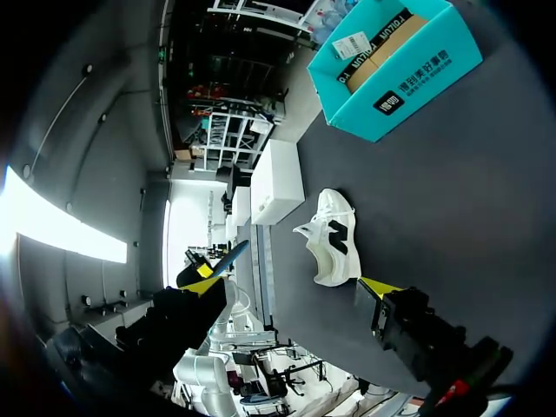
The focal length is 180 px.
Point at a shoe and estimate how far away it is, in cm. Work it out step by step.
Pixel: (328, 232)
Opposite edges: (307, 247), (353, 228)
Apparent size = sqrt((353 - 307)^2 + (247 - 228)^2) = 50 px
Real size: about 13.9 cm
Distance = focal length * real size / apparent size = 180 * 13.9 / 50 = 50.0 cm
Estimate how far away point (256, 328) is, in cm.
220.4
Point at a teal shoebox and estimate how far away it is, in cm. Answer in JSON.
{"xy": [373, 104], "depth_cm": 29.2}
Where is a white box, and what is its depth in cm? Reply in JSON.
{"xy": [276, 182], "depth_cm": 72.2}
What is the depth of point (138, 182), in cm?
358.2
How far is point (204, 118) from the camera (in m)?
2.905
